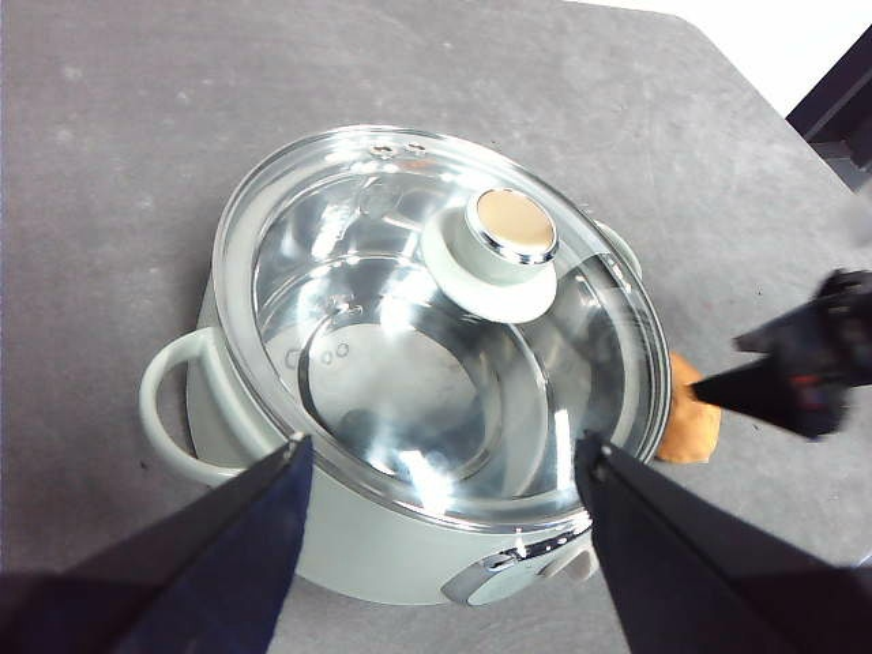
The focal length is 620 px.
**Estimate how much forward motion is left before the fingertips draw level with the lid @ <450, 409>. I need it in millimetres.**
259mm

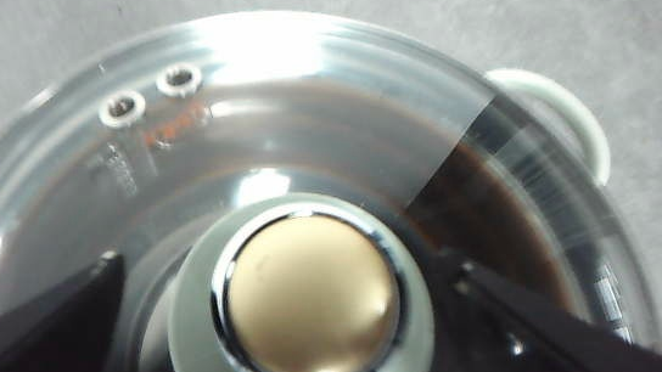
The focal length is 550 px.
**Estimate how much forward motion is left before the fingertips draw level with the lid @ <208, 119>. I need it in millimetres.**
101mm

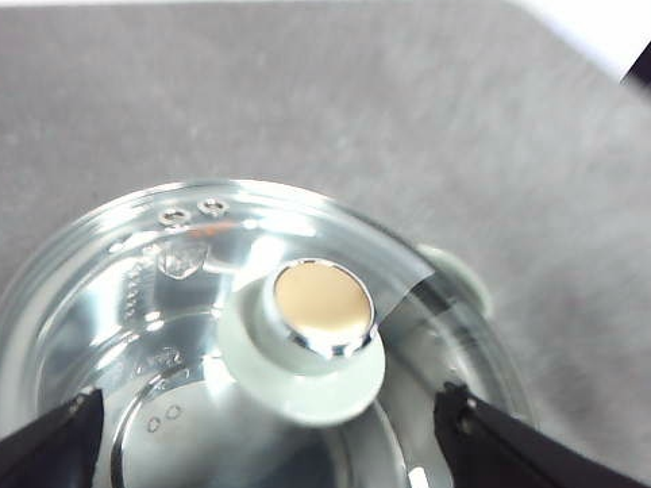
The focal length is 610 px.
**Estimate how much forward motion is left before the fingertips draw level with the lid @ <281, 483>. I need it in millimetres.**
181mm

